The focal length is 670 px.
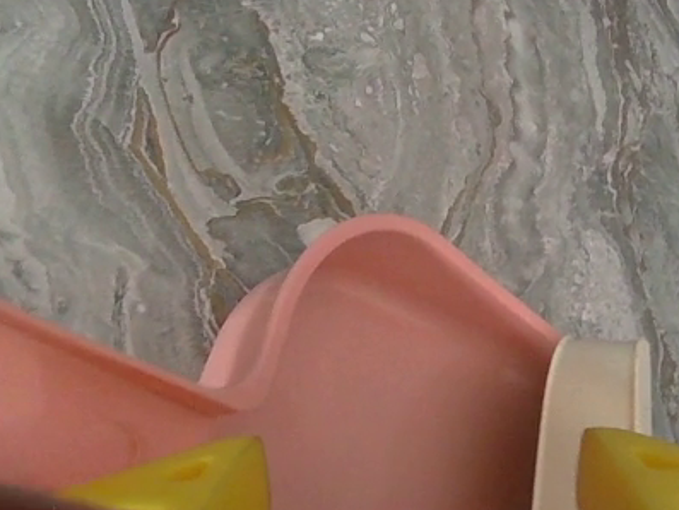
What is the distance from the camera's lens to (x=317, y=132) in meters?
0.182

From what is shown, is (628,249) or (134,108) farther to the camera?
(628,249)

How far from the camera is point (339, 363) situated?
0.163 m

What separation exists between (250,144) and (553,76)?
0.147 meters

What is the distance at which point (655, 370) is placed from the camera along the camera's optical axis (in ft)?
0.798

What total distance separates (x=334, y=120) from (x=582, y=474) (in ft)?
0.403

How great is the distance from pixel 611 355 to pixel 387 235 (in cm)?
6.4

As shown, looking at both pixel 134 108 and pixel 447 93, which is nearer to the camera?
pixel 134 108

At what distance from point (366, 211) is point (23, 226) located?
8.4 centimetres

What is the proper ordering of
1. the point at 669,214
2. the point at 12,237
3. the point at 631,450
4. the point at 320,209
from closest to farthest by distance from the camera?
the point at 631,450 < the point at 12,237 < the point at 320,209 < the point at 669,214

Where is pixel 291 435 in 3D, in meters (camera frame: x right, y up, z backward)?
(-0.010, -0.039, -0.151)

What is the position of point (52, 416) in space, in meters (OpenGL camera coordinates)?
(-0.040, -0.022, -0.100)

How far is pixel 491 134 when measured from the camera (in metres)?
0.225

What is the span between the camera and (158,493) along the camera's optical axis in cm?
7.9

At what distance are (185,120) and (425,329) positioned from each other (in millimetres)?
80

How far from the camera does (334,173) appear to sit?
18.2cm

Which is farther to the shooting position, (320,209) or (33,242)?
(320,209)

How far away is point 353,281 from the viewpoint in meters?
0.167

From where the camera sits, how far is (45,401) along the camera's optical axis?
100 millimetres

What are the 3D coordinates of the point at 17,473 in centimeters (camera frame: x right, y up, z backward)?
(-4.3, -2.9, -9.8)

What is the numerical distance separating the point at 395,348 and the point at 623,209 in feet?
0.459

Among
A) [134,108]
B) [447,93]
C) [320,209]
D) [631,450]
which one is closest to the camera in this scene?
[631,450]

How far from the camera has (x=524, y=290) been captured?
0.213 meters
